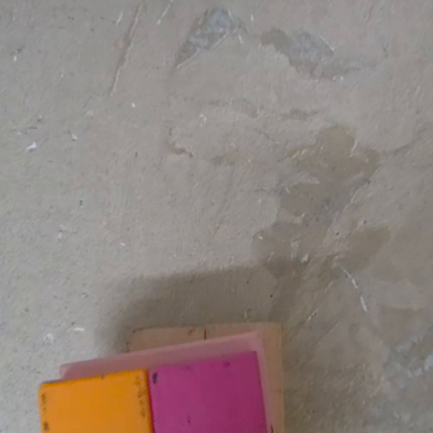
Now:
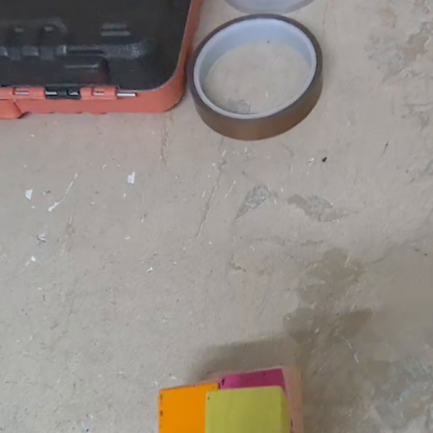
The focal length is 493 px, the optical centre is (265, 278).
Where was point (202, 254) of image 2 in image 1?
[120, 124]
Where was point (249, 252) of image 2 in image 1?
[198, 125]
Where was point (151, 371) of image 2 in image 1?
[43, 317]
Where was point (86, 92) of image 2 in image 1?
out of view
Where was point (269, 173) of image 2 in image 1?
out of view
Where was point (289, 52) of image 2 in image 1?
out of view
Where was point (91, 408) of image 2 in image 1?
out of view
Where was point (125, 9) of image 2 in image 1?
out of view
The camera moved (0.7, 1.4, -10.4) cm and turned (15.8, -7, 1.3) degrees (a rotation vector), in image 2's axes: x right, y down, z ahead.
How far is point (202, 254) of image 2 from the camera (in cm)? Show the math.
Match in image 1: (120, 124)
Lens distortion: small, but non-square pixels can throw off triangulation
Depth: about 30.1 cm
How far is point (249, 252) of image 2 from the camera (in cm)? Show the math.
Match in image 1: (198, 125)
Lens distortion: small, but non-square pixels can throw off triangulation
Depth: about 29.7 cm
